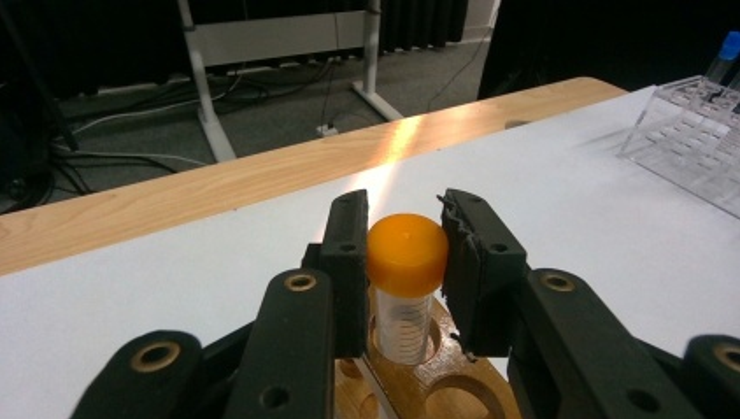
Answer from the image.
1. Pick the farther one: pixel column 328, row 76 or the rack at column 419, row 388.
pixel column 328, row 76
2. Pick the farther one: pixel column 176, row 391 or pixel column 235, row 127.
pixel column 235, row 127
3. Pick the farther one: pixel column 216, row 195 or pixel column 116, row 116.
pixel column 116, row 116
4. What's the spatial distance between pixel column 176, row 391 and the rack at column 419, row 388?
7.9 centimetres
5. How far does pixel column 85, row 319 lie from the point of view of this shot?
21.4 centimetres
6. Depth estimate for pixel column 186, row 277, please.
24.1 centimetres
